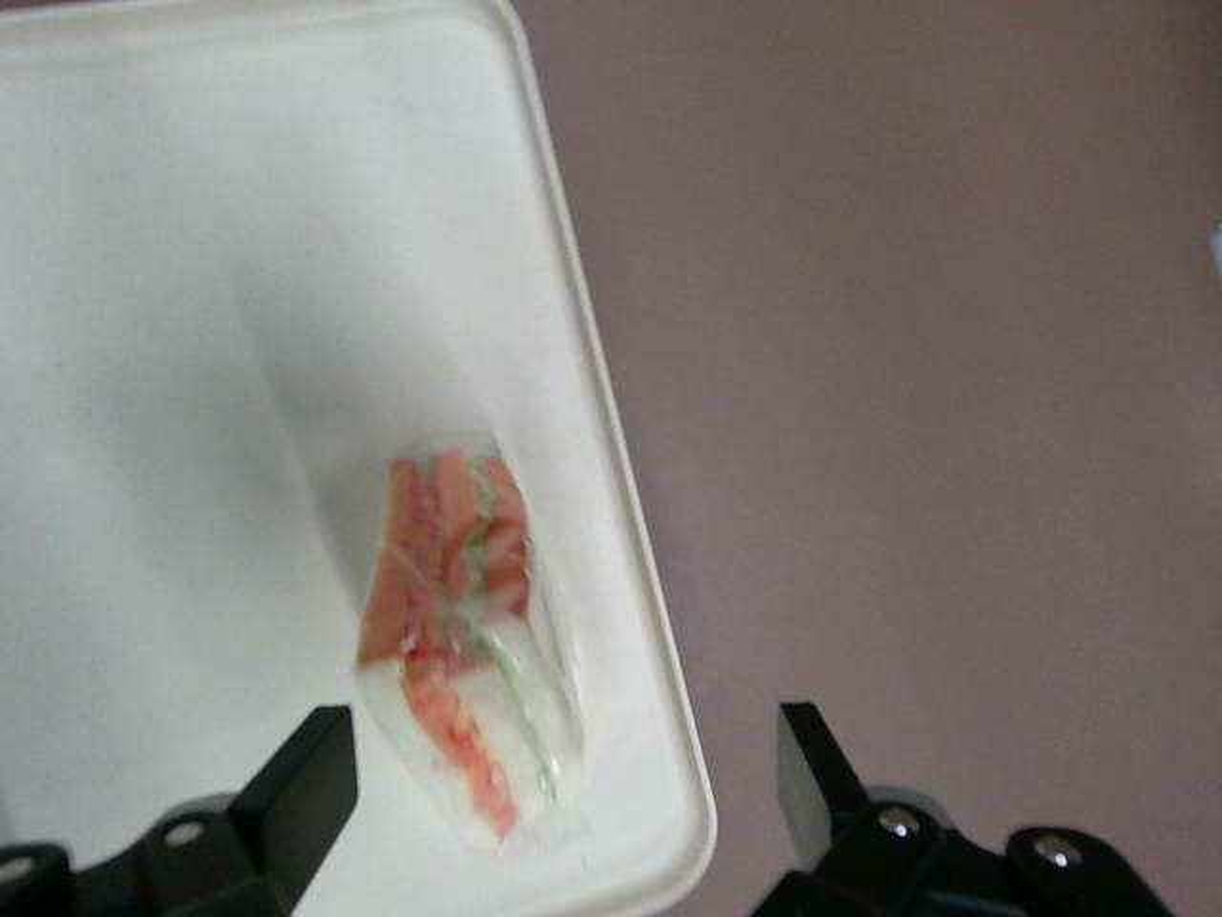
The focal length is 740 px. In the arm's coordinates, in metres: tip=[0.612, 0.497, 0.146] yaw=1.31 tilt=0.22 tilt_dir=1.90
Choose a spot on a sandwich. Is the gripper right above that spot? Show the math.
Sandwich: at (468, 640)
Going straight down, the gripper lands at: (533, 587)
Error right in the picture ≈ -0.024 m
Error up in the picture ≈ -0.001 m
Picture right, in the arm's axes = (cos(yaw), sin(yaw)) = (cos(1.31), sin(1.31)) = (0.258, 0.966)
Picture up, in the arm's axes = (-sin(yaw), cos(yaw)) = (-0.966, 0.258)
Move = error right · picture right + error up · picture up = -0.024 · (0.258, 0.966) + (-0.001) · (-0.966, 0.258) = (-0.005, -0.023) m
New position = tip + move = (0.612, 0.497) + (-0.005, -0.023) = (0.607, 0.474) m
Distance to move = √((-0.005)² + (-0.023)²) = 0.024 m
Lined up (within 0.02 m)? 0.024 ≥ 0.02, so no
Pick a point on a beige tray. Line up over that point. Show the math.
Beige tray: at (231, 287)
Going straight down, the gripper lands at: (533, 587)
Error right in the picture ≈ -0.112 m
Error up in the picture ≈ 0.122 m
Picture right, in the arm's axes = (cos(yaw), sin(yaw)) = (cos(1.31), sin(1.31)) = (0.258, 0.966)
Picture up, in the arm's axes = (-sin(yaw), cos(yaw)) = (-0.966, 0.258)
Move = error right · picture right + error up · picture up = -0.112 · (0.258, 0.966) + 0.122 · (-0.966, 0.258) = (-0.147, -0.077) m
New position = tip + move = (0.612, 0.497) + (-0.147, -0.077) = (0.465, 0.420) m
Distance to move = √((-0.147)² + (-0.077)²) = 0.166 m
Lined up to begin with (within 0.02 m)? 0.166 ≥ 0.02, so no
